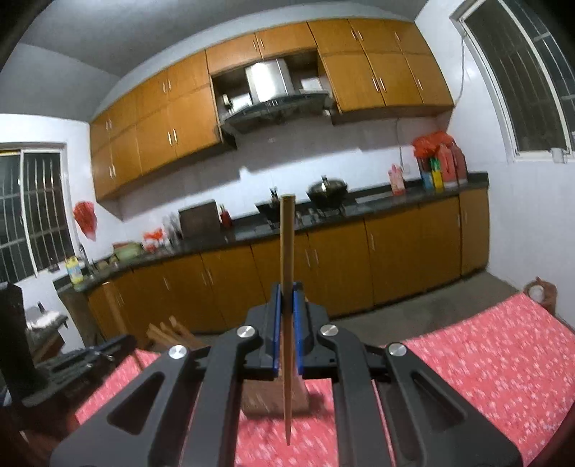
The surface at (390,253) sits 1389 mm from the camera.
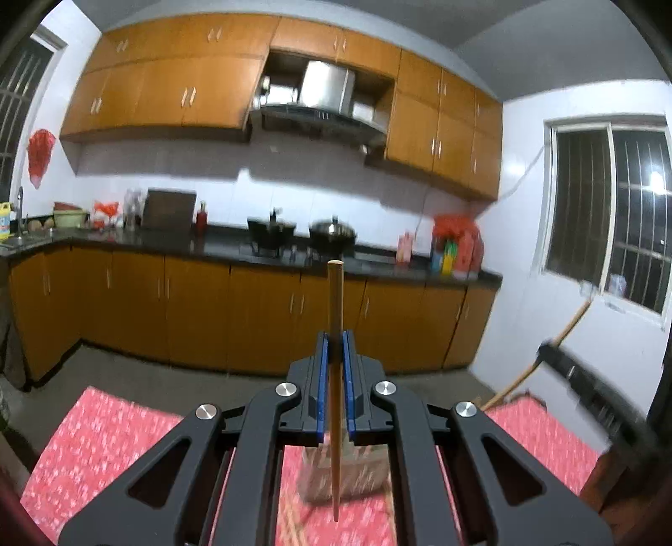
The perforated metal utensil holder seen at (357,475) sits 270 mm from the camera.
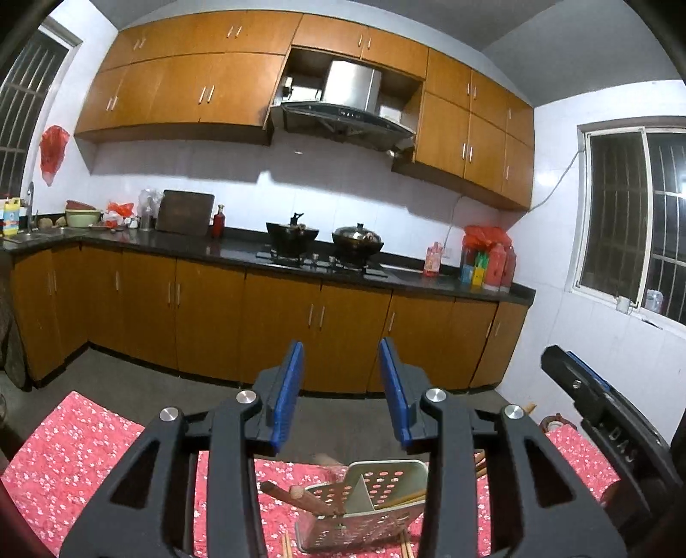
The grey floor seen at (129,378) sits 1085 mm from the camera.
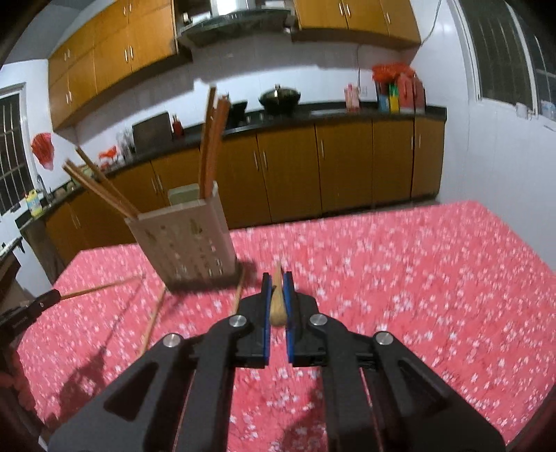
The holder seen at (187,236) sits 259 mm from the camera.
